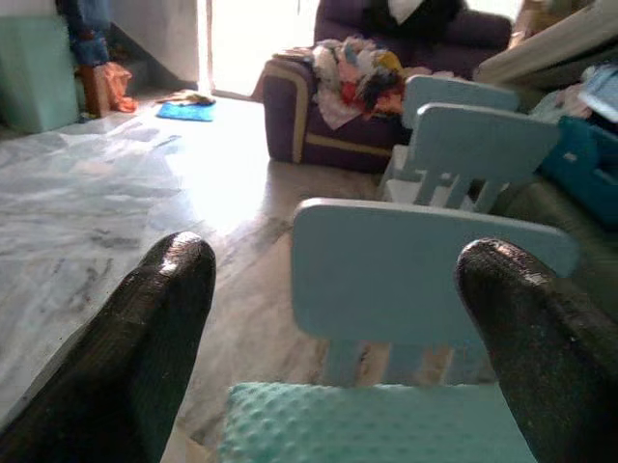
1. Where along the depth axis is the spot at column 393, row 408, counting from the camera?
464mm
2. Say the depth of the spot at column 147, row 340.
64mm
3. How much larger is the depth of the spot at column 583, row 224 than that of the spot at column 524, row 335?
899mm
